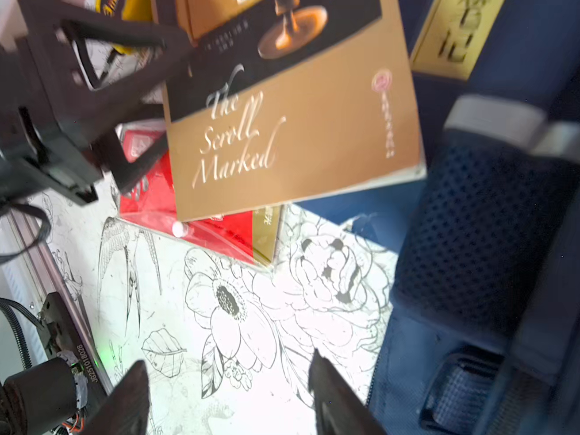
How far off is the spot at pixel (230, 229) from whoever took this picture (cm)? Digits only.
20.7
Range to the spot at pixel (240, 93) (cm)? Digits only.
16.8
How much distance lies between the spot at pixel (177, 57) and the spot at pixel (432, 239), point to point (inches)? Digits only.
5.6
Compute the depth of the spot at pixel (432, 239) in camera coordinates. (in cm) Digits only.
12.9
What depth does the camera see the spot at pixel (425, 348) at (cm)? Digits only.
13.5
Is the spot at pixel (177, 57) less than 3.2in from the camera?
No.
